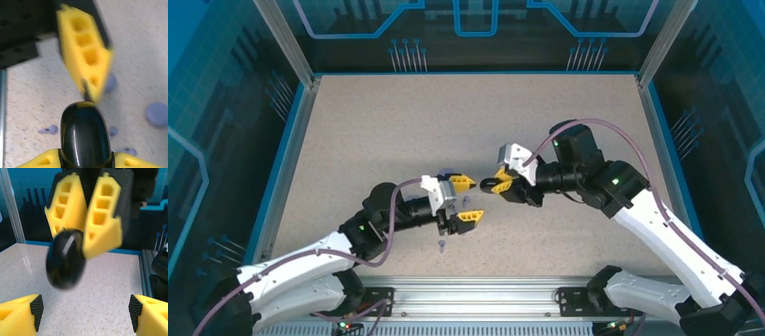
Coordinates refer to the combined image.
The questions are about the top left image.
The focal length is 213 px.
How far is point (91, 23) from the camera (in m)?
0.134
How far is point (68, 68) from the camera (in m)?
0.153
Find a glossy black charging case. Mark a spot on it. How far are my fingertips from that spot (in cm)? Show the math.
Where the fingertips would meet: pixel (89, 163), depth ≈ 9.3 cm
Glossy black charging case: pixel (84, 153), depth ≈ 7.8 cm
Forward = object depth − fingertip depth = 7.8 − 9.3 = -1.5 cm
Right of the fingertips ≈ -0.2 cm
Down from the fingertips ≈ -0.9 cm
Total distance = √(forward² + right² + down²) = √((-1.5)² + (-0.2)² + (-0.9)²) = 1.8 cm
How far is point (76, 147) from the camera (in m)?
0.079
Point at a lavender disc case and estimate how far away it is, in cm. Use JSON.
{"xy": [159, 114], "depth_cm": 39.4}
